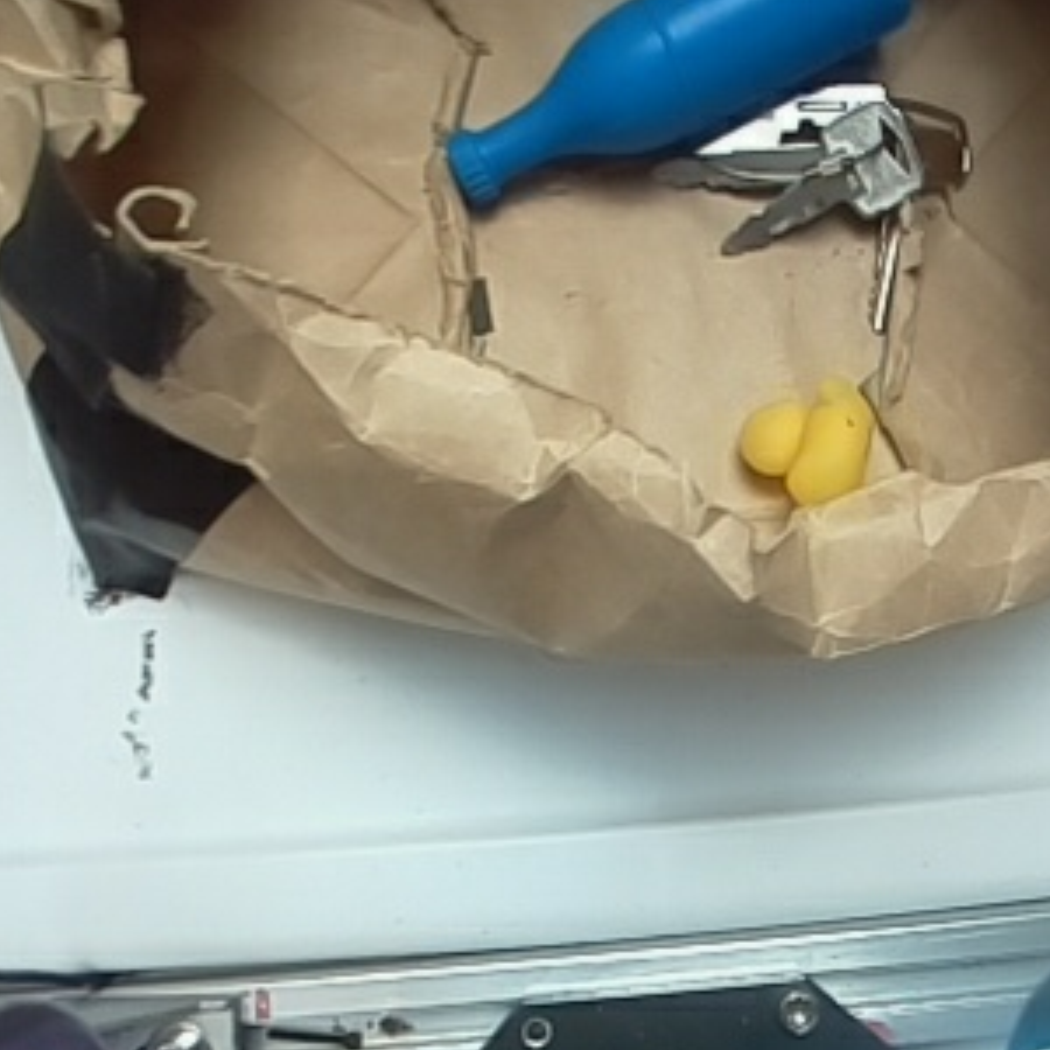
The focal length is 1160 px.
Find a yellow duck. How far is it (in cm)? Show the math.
Pixel: (803, 446)
Opposite edges: (756, 472), (874, 420)
Span in the image = √((874 - 756)² + (472 - 420)²) = 129 px
True span ≈ 2.9 cm
Depth = focal length × true span / span in the image = 1160 × 2.9 / 129 = 26.1 cm
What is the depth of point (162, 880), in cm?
27.5
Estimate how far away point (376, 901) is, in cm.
27.5
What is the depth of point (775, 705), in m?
0.277
